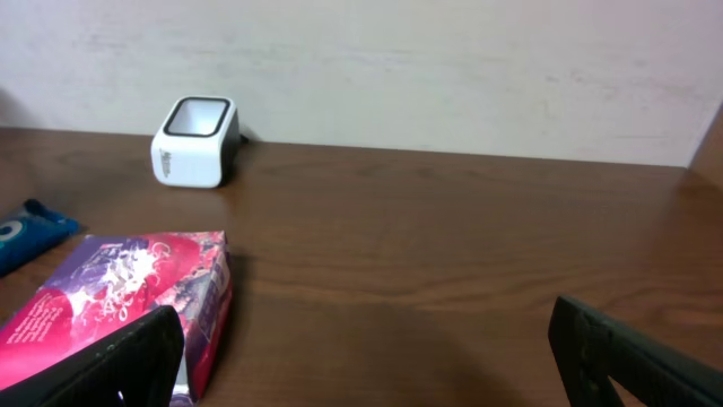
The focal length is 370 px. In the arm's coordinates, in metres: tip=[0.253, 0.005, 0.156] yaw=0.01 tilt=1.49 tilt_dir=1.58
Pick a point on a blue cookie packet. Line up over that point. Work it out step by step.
Blue cookie packet: pixel (36, 227)
Going straight down, the gripper lands: below the image
Gap right in the image ≈ -0.307 m
Gap up in the image ≈ 0.223 m
Image right, in the arm's axes = (cos(yaw), sin(yaw)) = (cos(0.01), sin(0.01)) = (1.000, 0.010)
Image up, in the arm's axes = (-sin(yaw), cos(yaw)) = (-0.010, 1.000)
Move = gap right × image right + gap up × image up = -0.307 × (1.000, 0.010) + 0.223 × (-0.010, 1.000) = (-0.309, 0.220) m
New position = tip + move = (0.253, 0.005) + (-0.309, 0.220) = (-0.056, 0.225) m
Length of the move = √((-0.309)² + 0.220²) = 0.379 m
Lined up before moving (within 0.02 m)? 0.379 ≥ 0.02, so no
